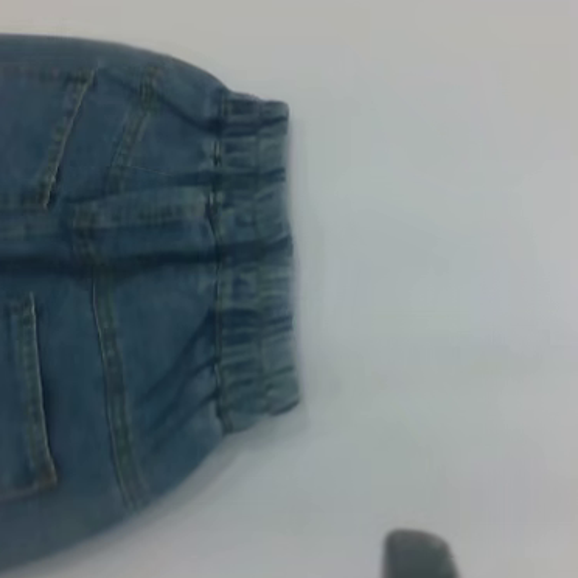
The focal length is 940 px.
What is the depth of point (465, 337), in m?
0.481
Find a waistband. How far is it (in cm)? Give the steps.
Position in the image: (254, 257)
Edges: (218, 263), (291, 260)
Size in the image = √((291 - 218)² + (263 - 260)²) = 73 px
Real size ≈ 3.9 cm
Distance = focal length · real size / size in the image = 940 · 3.9 / 73 = 50.2 cm
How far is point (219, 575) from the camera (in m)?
0.431
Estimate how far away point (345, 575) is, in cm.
42.6
